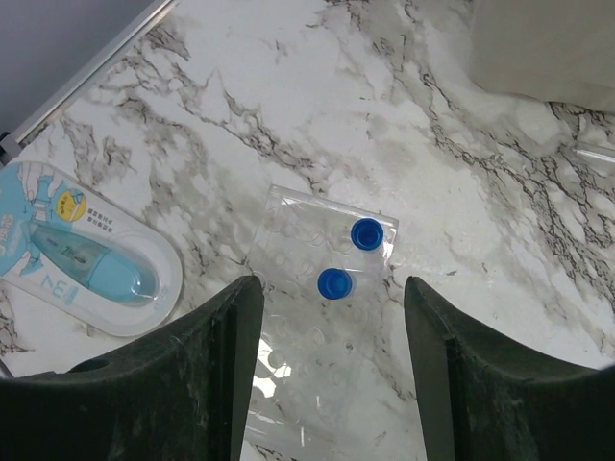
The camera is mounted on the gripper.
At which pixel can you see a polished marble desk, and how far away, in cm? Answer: (437, 106), 26.4 cm
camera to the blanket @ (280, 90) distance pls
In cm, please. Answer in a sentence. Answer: I can't tell, because I don't see any blanket.
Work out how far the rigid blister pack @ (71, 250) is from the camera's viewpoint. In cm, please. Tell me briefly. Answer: Roughly 27.2 cm.
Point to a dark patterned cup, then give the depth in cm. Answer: This image doesn't seem to have a dark patterned cup in it.
